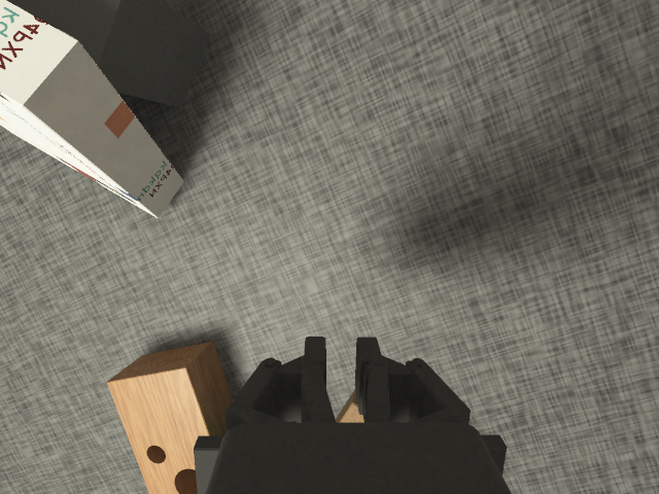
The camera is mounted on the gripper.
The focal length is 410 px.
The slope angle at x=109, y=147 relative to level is 90 deg.
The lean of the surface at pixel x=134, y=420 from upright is 90 deg.
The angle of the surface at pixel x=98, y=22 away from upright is 90 deg.
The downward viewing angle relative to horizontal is 75 deg.
